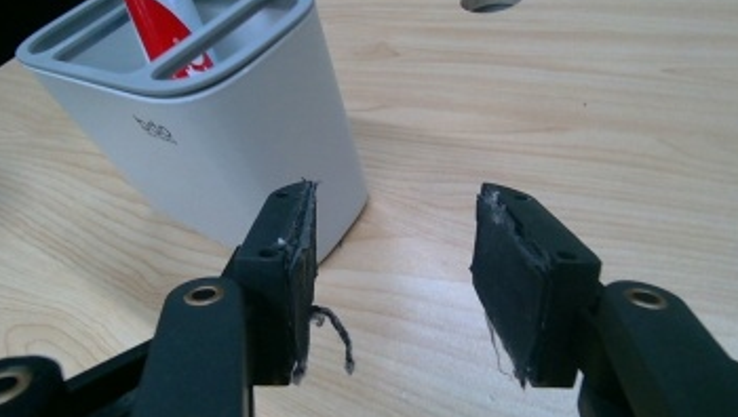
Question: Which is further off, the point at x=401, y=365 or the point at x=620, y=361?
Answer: the point at x=401, y=365

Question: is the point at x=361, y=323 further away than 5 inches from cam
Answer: yes

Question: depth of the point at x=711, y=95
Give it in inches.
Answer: about 9.8 inches

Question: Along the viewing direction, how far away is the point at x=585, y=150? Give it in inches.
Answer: about 9.6 inches

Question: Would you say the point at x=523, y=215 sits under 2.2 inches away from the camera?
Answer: no

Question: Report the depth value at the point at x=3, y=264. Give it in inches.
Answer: about 11.4 inches

